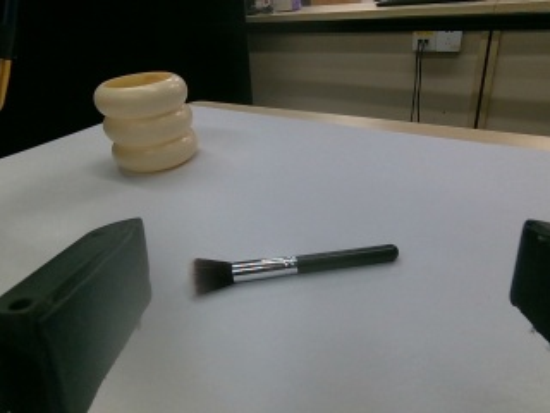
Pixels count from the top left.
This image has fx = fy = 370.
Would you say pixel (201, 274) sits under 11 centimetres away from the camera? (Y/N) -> N
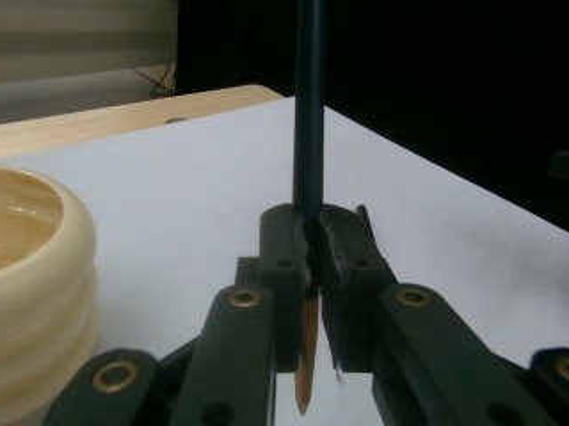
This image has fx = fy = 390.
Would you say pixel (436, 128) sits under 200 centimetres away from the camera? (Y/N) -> Y
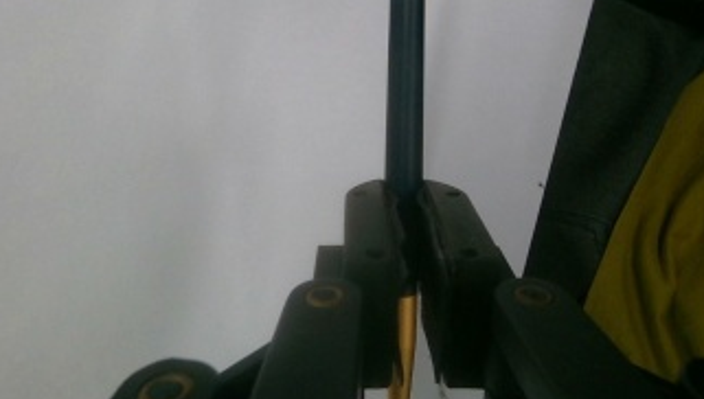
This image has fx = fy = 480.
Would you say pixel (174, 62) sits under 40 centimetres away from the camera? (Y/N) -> Y
